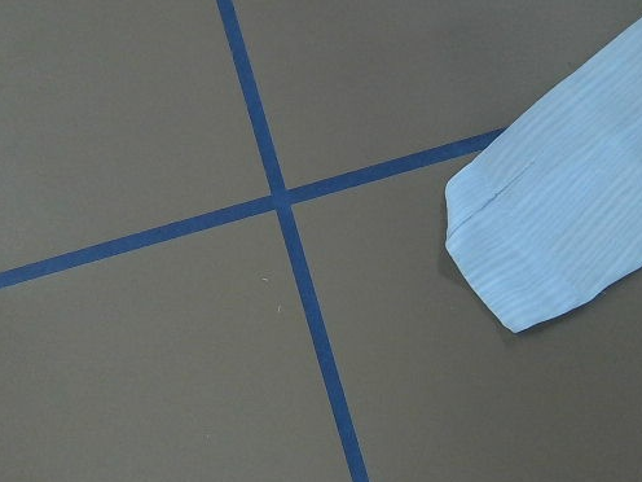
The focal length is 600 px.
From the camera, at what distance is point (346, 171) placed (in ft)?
1.283

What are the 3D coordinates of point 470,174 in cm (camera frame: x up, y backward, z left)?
(4.2, -38.5, -9.5)

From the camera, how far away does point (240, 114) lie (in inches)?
15.66

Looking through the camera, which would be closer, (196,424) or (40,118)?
(196,424)

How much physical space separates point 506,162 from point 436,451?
0.187m

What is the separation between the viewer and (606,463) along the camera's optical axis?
36.3 cm

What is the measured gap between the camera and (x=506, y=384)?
372 millimetres

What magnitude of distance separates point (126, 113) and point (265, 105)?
0.092m

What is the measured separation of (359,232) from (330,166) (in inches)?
1.84

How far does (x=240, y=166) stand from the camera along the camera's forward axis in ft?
1.290

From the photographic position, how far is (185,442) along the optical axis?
0.372 meters

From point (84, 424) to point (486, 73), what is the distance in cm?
34.1

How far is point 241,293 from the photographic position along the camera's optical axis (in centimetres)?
38.3

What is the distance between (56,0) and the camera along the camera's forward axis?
16.20 inches

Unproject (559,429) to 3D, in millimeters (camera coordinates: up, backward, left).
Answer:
(-117, -367, -148)

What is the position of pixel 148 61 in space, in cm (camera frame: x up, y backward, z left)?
(11.8, -40.4, 11.4)

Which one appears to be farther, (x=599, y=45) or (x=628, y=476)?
(x=599, y=45)

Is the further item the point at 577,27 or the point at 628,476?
the point at 577,27

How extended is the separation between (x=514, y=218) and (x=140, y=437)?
0.273 meters

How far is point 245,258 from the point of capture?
0.386 m

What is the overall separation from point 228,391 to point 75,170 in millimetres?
174
